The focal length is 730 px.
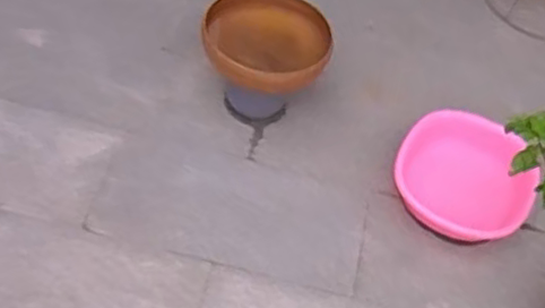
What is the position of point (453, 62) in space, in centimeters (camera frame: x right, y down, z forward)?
(47.0, -23.6, 191.6)

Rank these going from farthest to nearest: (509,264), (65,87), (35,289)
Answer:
(65,87), (509,264), (35,289)

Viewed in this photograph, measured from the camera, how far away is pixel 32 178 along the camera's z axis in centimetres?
162.8

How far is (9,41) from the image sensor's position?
1907mm

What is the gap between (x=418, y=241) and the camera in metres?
1.638

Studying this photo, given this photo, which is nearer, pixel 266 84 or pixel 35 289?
pixel 35 289

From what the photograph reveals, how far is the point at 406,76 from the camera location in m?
1.914

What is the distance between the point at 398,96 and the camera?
187.7 cm

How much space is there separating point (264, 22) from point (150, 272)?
0.650 m

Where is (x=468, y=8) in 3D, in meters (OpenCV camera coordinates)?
(0.564, -0.418, 2.131)

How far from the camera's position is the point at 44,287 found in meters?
1.455

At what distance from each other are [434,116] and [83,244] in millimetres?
863

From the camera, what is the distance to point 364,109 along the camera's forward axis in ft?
6.087

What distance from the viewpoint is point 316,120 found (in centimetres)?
183.4

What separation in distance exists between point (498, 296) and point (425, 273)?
157 mm

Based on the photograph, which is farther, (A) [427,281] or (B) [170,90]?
(B) [170,90]

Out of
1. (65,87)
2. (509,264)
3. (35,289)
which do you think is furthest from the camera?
(65,87)

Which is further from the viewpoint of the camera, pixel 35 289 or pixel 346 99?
pixel 346 99

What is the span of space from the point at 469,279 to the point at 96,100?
0.973 meters

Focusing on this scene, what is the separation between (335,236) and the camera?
160.9cm

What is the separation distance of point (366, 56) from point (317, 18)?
0.834ft

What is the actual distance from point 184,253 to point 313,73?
1.591 ft

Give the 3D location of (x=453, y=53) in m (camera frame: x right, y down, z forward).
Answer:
(0.481, -0.265, 1.959)
